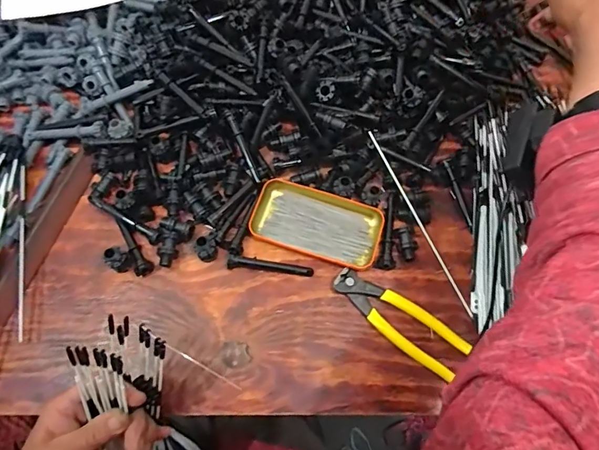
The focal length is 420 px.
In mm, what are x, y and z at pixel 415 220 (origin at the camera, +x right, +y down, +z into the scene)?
(137, -5, 495)

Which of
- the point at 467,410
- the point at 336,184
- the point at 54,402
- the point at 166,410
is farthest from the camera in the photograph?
the point at 336,184

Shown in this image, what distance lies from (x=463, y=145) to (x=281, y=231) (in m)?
0.253

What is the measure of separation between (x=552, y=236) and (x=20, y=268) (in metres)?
0.528

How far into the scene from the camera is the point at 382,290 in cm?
45.7

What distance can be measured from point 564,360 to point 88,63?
59.0 centimetres

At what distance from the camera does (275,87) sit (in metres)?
0.517

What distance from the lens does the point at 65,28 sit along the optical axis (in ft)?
1.852

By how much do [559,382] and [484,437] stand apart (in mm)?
45

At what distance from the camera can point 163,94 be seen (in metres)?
0.520

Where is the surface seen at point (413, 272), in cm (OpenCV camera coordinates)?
(13.0, 5.4, 47.9)

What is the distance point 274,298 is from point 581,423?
32.0 cm

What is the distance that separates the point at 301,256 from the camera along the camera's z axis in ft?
1.590

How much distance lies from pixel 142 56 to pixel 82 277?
30.6cm

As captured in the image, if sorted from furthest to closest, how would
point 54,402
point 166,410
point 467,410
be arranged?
point 166,410 > point 54,402 > point 467,410

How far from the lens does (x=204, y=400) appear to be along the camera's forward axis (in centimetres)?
43.1

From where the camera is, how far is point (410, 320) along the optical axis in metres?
0.457

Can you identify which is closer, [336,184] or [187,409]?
[187,409]

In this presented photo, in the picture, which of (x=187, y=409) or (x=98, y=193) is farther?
(x=98, y=193)

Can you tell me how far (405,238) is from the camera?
0.474m

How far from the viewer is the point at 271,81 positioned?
1.692 ft

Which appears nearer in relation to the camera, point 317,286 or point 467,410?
point 467,410

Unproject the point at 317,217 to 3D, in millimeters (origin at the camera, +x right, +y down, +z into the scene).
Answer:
(21, -8, 502)
